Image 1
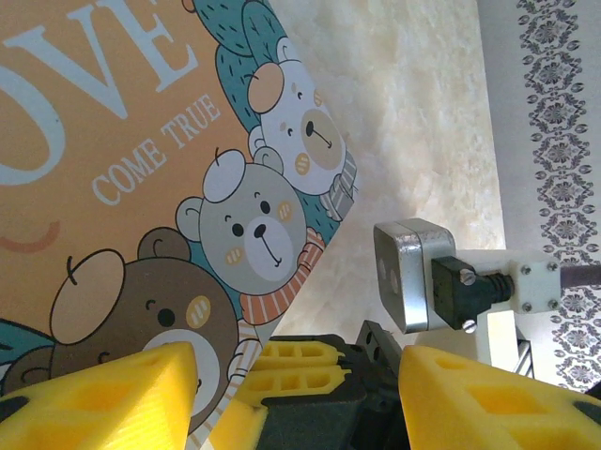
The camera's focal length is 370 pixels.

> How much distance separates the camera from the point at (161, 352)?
84 mm
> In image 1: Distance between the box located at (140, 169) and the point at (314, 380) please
107 mm
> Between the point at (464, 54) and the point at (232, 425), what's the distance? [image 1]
525 mm
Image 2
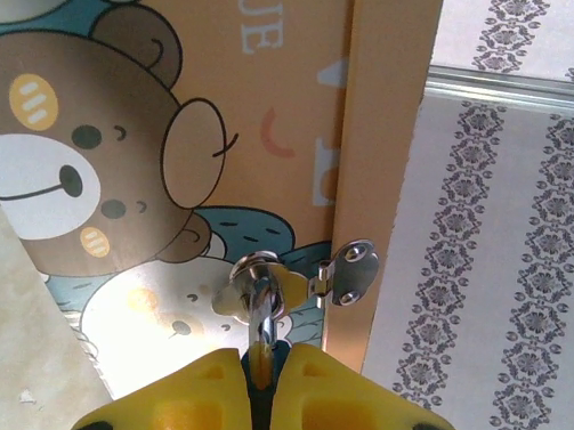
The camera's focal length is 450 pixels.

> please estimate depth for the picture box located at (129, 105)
76 mm
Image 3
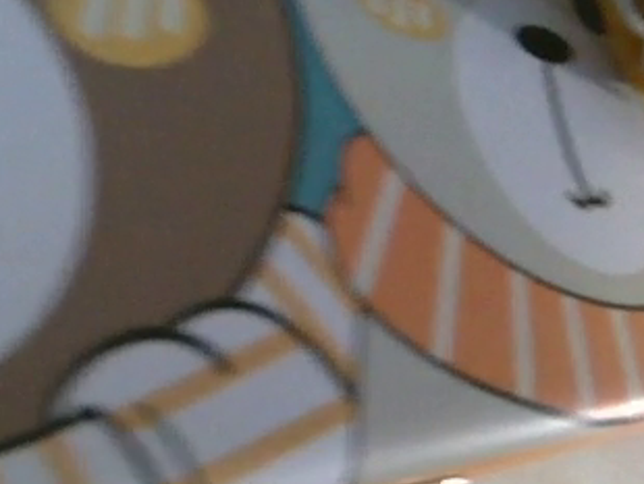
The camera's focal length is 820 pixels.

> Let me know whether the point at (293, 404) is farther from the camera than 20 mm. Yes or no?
yes
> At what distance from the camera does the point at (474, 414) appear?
47 mm
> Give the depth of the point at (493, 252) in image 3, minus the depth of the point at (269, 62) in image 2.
-24 mm
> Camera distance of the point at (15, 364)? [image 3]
38 mm
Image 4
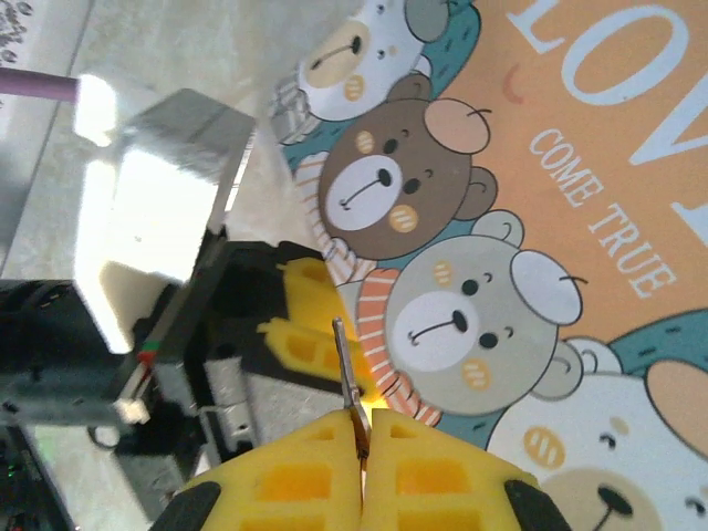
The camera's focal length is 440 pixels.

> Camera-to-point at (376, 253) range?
131 mm
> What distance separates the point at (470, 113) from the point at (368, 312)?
64 mm
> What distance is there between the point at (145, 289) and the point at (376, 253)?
76 mm
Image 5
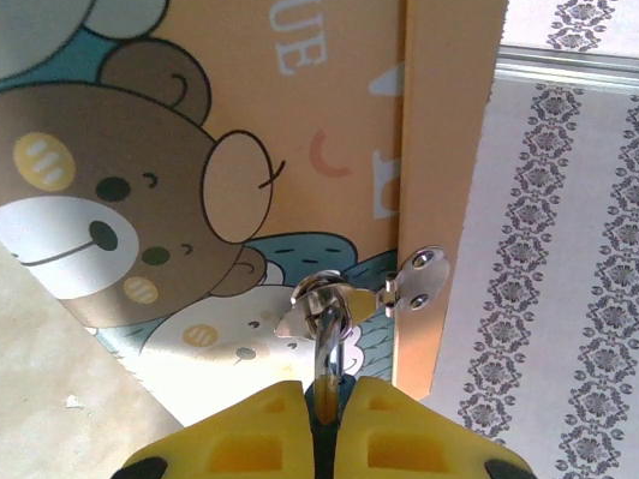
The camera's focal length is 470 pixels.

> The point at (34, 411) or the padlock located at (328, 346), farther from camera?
the point at (34, 411)
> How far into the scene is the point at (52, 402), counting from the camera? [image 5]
187 mm
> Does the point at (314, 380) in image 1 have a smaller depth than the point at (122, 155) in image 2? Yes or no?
no
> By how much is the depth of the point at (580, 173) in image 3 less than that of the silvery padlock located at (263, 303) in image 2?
37 mm
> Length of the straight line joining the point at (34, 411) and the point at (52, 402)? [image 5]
8 mm
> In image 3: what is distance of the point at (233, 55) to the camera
49 mm
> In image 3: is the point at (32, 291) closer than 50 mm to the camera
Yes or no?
yes
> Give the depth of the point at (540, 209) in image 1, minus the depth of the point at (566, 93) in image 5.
-143 mm
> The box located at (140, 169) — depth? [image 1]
99 mm
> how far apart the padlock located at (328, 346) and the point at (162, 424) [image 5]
222 mm
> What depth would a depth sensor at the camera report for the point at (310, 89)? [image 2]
79 mm
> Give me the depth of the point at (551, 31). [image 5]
681 mm
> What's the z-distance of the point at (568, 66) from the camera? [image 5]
714 mm
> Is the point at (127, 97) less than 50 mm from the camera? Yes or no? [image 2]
no
